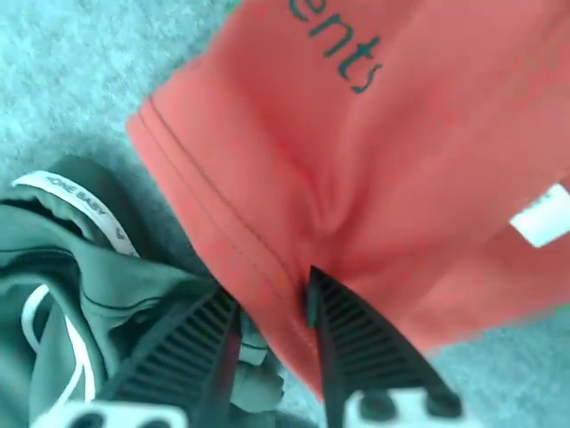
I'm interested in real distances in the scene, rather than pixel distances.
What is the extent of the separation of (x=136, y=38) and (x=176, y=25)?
17 millimetres

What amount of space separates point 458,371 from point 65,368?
16.1 cm

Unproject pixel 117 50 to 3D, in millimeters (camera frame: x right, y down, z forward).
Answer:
(-62, -63, 158)

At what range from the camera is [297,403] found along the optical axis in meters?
0.195

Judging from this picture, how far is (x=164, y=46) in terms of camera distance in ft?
0.512

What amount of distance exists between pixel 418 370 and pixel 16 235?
0.469 ft

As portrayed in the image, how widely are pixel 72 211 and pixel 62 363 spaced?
5.5cm

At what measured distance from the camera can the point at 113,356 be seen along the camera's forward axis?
0.472 feet

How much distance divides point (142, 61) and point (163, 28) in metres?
0.015

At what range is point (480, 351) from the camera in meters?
0.176

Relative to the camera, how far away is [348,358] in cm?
9.4

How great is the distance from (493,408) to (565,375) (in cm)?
3.5

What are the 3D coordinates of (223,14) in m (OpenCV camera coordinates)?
(-0.020, -0.073, 0.150)

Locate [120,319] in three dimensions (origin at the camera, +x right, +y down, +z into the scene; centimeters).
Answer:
(-5.6, 3.9, 14.5)

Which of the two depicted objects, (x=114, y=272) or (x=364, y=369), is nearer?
(x=364, y=369)

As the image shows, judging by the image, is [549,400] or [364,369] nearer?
[364,369]

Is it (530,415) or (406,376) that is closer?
(406,376)

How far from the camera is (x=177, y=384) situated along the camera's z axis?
8.8cm

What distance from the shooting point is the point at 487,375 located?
181mm

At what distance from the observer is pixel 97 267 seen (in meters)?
0.142

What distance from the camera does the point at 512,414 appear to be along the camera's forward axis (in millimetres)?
189
